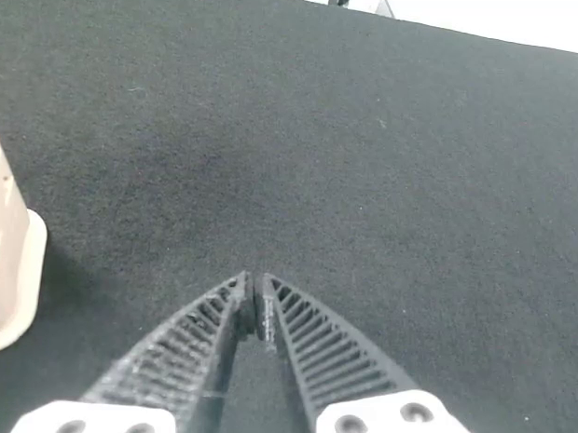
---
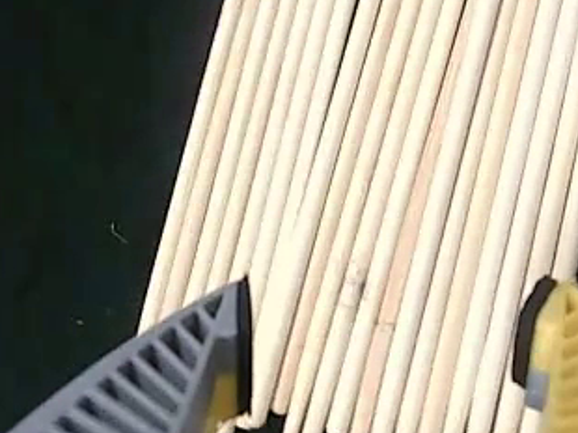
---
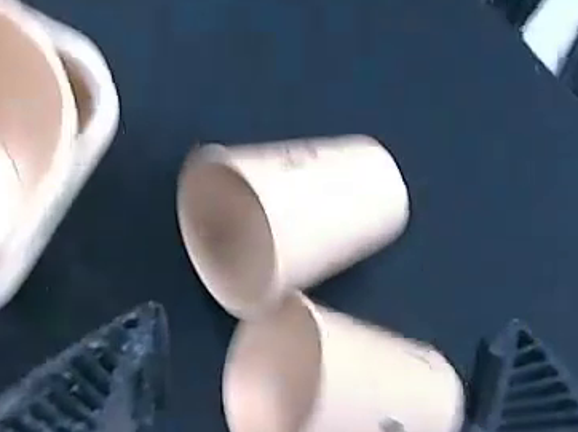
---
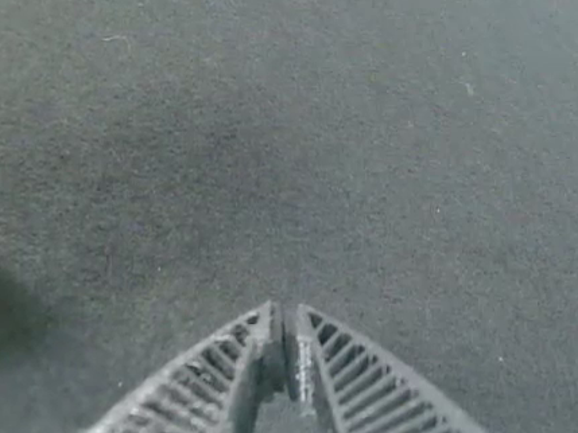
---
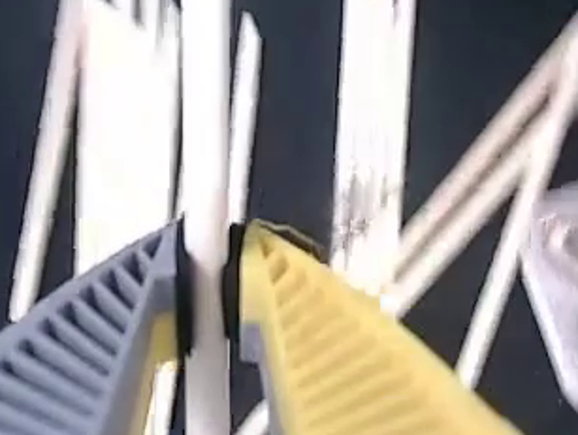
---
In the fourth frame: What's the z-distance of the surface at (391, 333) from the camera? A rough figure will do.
~23 cm.
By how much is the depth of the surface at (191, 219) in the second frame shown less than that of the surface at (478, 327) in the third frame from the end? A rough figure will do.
21 cm.
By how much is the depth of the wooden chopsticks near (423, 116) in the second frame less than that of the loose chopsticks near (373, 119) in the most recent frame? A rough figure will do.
9 cm.
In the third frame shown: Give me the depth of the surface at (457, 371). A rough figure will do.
~43 cm.
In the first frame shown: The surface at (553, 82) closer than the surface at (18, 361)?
No.
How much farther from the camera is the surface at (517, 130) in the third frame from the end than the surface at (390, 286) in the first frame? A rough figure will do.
26 cm.
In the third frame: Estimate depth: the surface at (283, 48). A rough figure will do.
~40 cm.
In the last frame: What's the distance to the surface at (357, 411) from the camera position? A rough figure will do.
~10 cm.
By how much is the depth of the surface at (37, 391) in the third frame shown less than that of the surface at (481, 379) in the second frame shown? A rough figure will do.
10 cm.
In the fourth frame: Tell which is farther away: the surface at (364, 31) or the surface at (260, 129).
The surface at (364, 31).
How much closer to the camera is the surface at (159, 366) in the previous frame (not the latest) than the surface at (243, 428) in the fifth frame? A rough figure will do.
10 cm.
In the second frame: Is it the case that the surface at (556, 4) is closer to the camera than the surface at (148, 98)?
Yes.
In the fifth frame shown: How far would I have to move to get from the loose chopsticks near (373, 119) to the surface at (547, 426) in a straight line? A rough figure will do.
~12 cm.
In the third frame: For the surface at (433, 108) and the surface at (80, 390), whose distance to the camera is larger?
The surface at (433, 108).
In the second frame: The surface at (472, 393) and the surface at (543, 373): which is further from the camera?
The surface at (472, 393).
